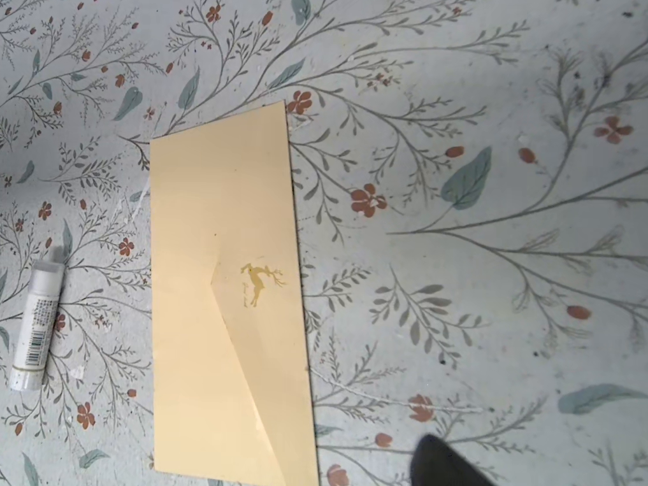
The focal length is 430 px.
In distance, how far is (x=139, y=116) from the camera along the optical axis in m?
0.32

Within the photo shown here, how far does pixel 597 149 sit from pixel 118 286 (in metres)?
0.29

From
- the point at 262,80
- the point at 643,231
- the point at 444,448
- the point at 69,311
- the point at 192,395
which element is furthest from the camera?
the point at 69,311

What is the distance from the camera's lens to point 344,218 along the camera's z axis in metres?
0.26

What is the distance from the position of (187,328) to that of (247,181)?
0.329 feet

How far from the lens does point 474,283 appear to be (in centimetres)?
24.4

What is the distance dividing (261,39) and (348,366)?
210mm

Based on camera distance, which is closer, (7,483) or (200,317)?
(200,317)

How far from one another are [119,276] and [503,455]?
0.25m

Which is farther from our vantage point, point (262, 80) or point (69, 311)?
point (69, 311)

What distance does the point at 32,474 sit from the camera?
30.2cm

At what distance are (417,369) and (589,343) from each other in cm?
7.1

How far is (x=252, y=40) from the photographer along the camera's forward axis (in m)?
0.30

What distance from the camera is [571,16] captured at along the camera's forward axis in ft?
0.82

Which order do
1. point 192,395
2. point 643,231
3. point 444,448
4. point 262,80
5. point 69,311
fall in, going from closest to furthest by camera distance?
point 444,448 < point 643,231 < point 192,395 < point 262,80 < point 69,311

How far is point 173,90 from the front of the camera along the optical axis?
0.31 m

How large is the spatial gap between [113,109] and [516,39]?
28.1 centimetres

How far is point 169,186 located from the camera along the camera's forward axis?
11.70 inches

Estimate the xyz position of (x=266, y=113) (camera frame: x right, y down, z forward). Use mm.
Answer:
(-40, -82, 286)

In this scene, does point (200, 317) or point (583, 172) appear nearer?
point (583, 172)

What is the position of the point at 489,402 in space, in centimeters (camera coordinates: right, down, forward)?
(7.2, 6.9, 23.7)

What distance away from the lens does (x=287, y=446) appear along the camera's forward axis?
25.5cm

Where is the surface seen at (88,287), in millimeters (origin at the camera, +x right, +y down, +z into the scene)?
(-187, 35, 311)
